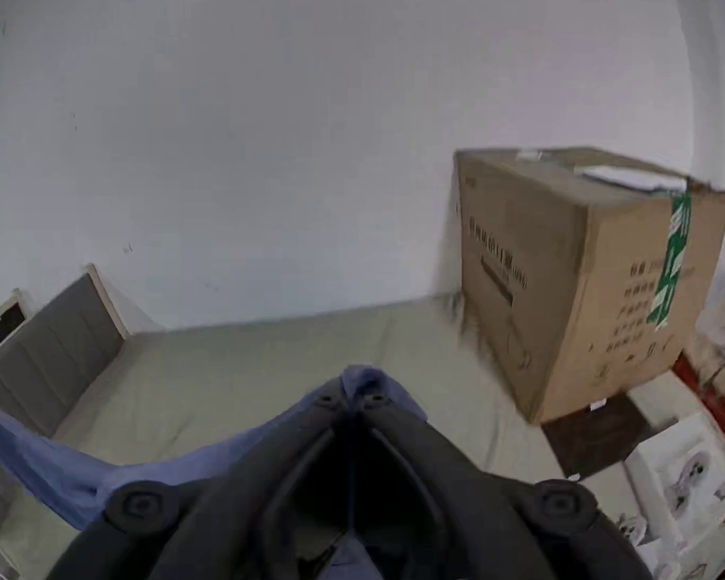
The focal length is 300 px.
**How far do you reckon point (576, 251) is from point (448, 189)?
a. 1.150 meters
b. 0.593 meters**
b

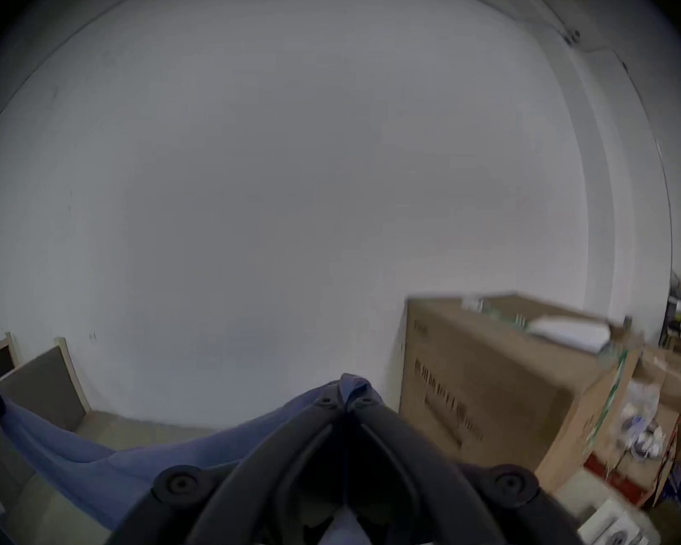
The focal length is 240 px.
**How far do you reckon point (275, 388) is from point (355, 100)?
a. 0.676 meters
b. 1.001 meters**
b

